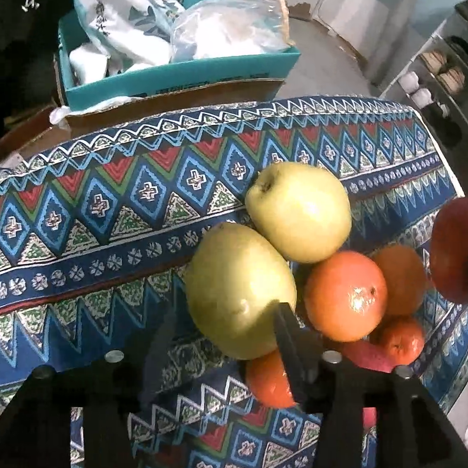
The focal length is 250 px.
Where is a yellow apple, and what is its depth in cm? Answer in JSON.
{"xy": [300, 212], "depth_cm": 14.5}
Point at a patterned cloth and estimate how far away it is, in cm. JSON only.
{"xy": [79, 220], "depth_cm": 15.5}
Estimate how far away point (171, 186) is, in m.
0.179
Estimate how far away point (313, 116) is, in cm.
22.2
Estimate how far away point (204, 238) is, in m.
0.142
